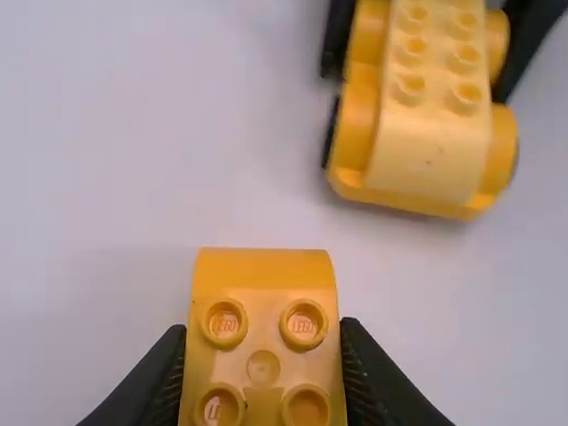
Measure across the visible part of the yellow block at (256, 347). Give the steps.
Physical size ≈ 3.1 cm
Edges: (186, 347), (340, 347)
Size in pixels = 340 - 186 = 154 px
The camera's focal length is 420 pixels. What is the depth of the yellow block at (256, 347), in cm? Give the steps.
Depth = focal length * physical size / size in pixels = 420 * 3.1 / 154 = 8.5 cm
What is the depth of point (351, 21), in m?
0.158
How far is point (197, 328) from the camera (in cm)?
8.7
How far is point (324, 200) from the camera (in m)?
0.153
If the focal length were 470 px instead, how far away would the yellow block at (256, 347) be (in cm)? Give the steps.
Depth = focal length * physical size / size in pixels = 470 * 3.1 / 154 = 9.5 cm
